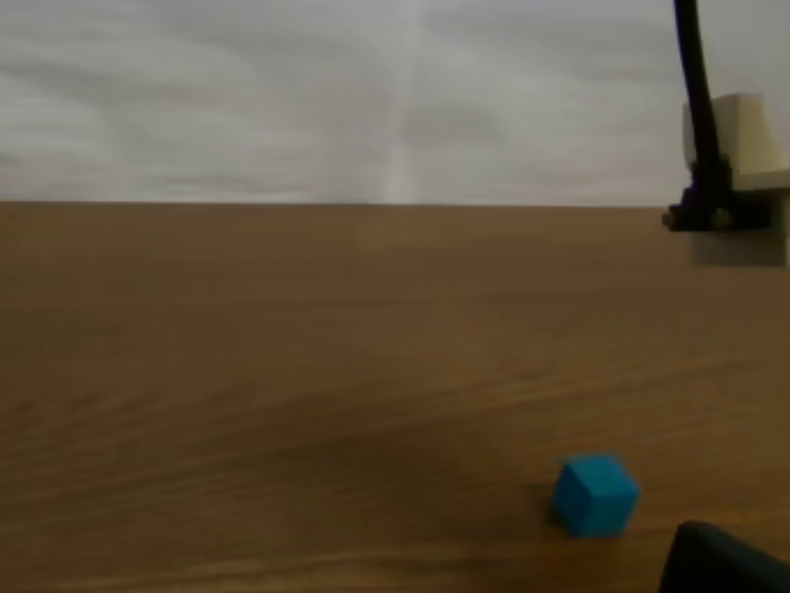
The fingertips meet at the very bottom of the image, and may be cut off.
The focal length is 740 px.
The left-right offset of the blue cube located at (x=596, y=495) with respect to the end effector is 124 millimetres right.
The depth of the blue cube located at (x=596, y=495) is 338 millimetres.
